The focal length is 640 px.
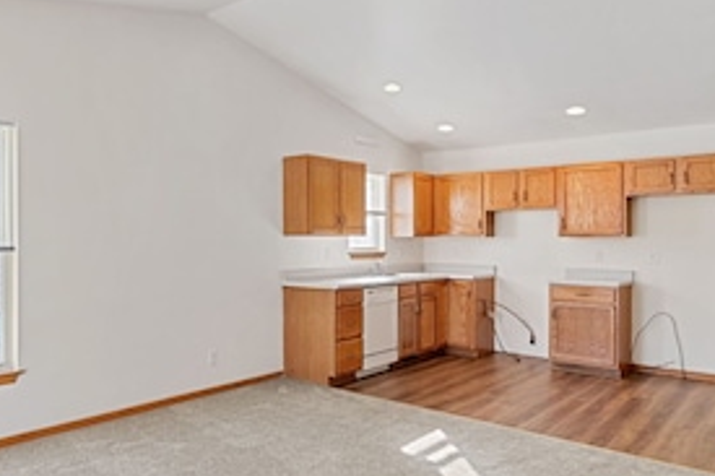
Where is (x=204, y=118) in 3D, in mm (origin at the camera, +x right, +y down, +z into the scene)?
(-1342, -1009, 5266)

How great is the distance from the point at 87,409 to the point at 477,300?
4737 millimetres

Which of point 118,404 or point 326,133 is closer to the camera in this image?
point 118,404

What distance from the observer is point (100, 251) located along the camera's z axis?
438cm

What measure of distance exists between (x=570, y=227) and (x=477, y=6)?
3196 millimetres

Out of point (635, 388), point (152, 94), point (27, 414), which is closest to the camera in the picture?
point (27, 414)

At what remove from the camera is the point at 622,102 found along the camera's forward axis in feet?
21.0

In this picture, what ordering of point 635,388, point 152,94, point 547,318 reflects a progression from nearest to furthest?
point 152,94 < point 635,388 < point 547,318

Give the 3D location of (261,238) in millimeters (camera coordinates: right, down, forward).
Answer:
(-951, 2, 5862)

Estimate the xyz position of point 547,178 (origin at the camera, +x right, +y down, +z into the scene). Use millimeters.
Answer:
(1931, -643, 7512)

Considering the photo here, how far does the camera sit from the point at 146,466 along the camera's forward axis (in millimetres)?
3609

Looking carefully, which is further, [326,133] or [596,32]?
[326,133]

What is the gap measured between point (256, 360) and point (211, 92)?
2.42 metres

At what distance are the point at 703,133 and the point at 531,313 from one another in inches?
95.7

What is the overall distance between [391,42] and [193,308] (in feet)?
9.09

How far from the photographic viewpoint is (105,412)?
440cm

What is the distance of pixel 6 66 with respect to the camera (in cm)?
378

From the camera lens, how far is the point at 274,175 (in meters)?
6.03

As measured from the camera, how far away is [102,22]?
440 cm

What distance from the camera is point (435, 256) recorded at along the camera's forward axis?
8.45 m

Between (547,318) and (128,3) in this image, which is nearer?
(128,3)

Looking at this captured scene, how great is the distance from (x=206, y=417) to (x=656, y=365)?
15.6 feet

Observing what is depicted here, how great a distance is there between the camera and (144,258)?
4.70 m
